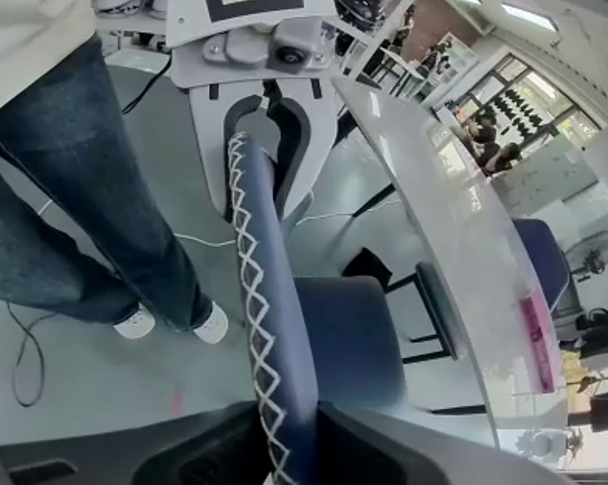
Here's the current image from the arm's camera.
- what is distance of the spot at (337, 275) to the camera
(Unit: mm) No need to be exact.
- 1170 mm
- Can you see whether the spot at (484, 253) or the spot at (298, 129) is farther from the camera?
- the spot at (484, 253)
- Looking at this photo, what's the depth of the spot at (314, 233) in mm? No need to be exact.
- 1242 mm
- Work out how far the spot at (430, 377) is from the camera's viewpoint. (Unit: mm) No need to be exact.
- 1131 mm
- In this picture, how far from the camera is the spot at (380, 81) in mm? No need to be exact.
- 3734 mm
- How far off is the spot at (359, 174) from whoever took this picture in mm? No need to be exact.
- 1722 mm
